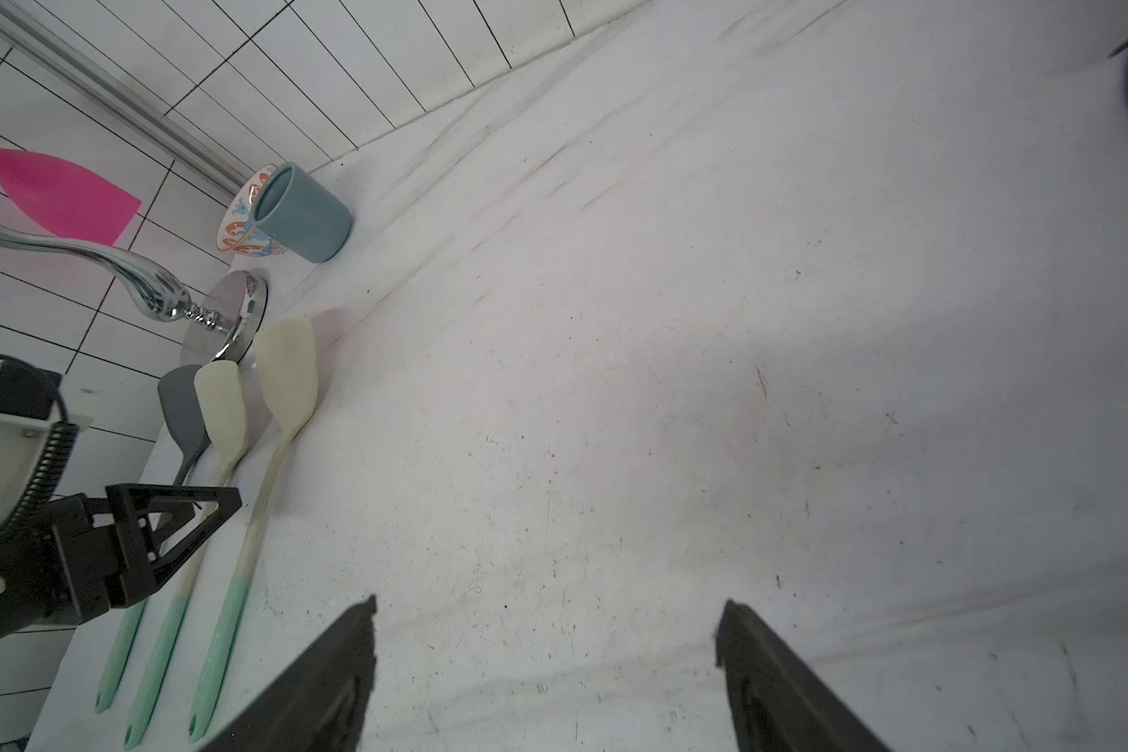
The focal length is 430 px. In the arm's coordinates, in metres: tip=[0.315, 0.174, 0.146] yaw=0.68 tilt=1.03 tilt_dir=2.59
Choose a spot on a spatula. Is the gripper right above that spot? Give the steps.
Spatula: at (282, 346)
Where the gripper would land: (687, 627)
Offset right in the picture ≈ -0.323 m
Offset up in the picture ≈ 0.206 m
Picture right, in the arm's axes = (cos(yaw), sin(yaw)) = (cos(0.68), sin(0.68)) = (0.778, 0.629)
Picture up, in the arm's axes = (-sin(yaw), cos(yaw)) = (-0.629, 0.778)
Move = offset right × picture right + offset up × picture up = -0.323 × (0.778, 0.629) + 0.206 × (-0.629, 0.778) = (-0.381, -0.043) m
New position = tip + move = (0.315, 0.174) + (-0.381, -0.043) = (-0.066, 0.131) m
Length of the move = √((-0.381)² + (-0.043)²) = 0.383 m
Lined up (within 0.02 m)? 0.383 ≥ 0.02, so no
